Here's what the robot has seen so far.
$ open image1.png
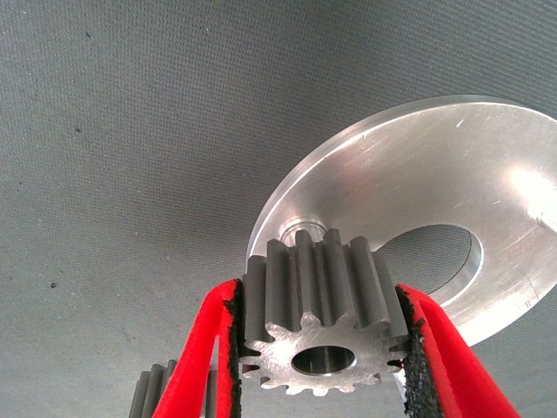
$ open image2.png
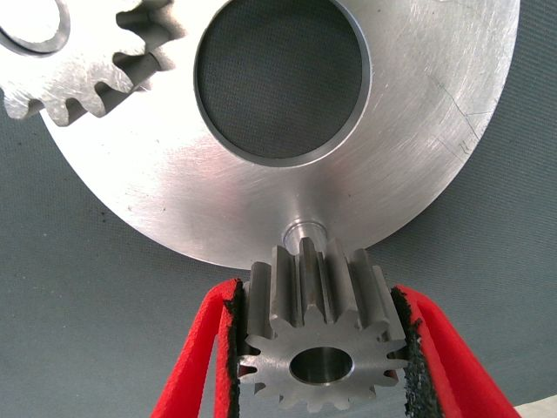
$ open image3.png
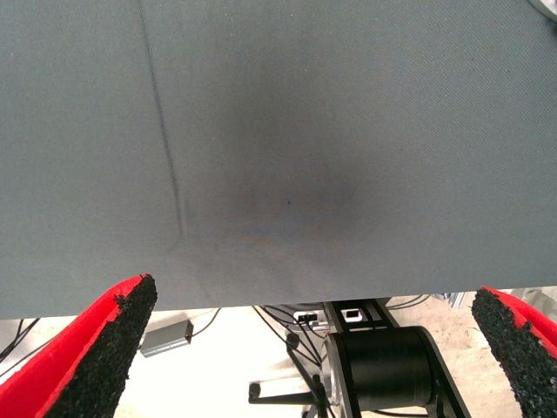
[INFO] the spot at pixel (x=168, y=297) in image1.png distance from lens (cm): 13.1
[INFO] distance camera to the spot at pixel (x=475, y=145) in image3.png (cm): 20.7
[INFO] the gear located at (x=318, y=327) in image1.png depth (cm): 7.3
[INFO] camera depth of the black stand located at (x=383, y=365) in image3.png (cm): 51.3
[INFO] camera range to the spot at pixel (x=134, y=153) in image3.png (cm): 19.1
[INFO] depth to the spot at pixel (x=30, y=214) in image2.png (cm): 11.5
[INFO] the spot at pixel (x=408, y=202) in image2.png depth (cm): 12.1
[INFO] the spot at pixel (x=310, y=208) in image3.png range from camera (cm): 21.8
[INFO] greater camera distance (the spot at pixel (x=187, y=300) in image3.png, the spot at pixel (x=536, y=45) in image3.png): spot at pixel (x=187, y=300) in image3.png
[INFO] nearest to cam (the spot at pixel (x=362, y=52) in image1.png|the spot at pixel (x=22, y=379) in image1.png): spot at pixel (x=362, y=52) in image1.png
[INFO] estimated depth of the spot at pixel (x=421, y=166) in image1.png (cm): 10.2
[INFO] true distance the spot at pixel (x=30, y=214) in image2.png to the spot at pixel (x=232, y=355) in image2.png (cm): 9.2
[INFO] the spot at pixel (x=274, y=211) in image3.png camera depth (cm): 21.6
